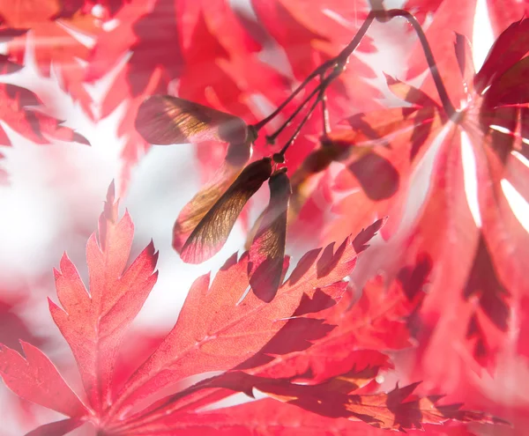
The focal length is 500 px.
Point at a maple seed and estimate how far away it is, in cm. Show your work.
Pixel: (271, 240)
Edges: (260, 299), (283, 168)
Size in the image = √((283 - 260)² + (299 - 168)²) = 133 px
Actual size ≈ 2.4 cm
Distance = focal length · actual size / size in the image = 500 · 2.4 / 133 = 9.0 cm
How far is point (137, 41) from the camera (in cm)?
9.2
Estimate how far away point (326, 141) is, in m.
0.095
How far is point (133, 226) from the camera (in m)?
0.090
